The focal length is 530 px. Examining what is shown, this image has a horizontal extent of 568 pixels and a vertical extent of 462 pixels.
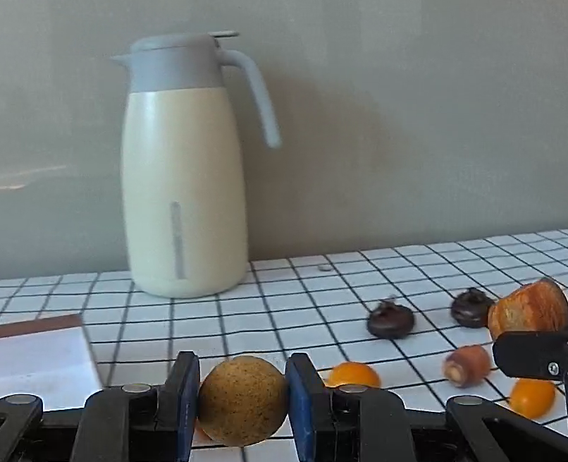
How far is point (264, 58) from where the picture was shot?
2.080ft

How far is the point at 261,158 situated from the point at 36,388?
0.400 m

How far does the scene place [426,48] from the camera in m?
0.666

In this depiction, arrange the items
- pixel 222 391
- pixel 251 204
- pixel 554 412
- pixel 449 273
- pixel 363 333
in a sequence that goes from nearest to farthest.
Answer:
1. pixel 222 391
2. pixel 554 412
3. pixel 363 333
4. pixel 449 273
5. pixel 251 204

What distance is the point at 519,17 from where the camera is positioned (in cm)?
67.8

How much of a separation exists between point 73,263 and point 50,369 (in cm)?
28.5

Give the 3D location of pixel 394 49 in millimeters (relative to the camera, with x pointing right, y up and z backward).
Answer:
(148, 238, -659)

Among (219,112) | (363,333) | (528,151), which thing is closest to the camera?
(363,333)

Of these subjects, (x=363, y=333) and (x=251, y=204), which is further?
(x=251, y=204)

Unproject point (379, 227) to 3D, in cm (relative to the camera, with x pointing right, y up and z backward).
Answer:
(12.9, 0.5, -70.8)

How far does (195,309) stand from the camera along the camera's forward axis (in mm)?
522

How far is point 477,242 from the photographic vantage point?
2.307 ft

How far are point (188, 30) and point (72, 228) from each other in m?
0.290

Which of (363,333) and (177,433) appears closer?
(177,433)

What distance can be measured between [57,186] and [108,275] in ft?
0.435

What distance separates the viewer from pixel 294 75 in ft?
2.116

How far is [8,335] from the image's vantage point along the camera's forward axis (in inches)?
14.57

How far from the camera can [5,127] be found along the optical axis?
1.954 feet

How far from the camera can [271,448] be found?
30.9 centimetres

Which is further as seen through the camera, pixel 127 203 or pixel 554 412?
pixel 127 203

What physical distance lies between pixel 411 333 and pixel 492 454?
1.283 feet

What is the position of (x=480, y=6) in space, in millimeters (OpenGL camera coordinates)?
(282, 316, -665)

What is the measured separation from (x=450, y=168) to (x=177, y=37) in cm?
41.3
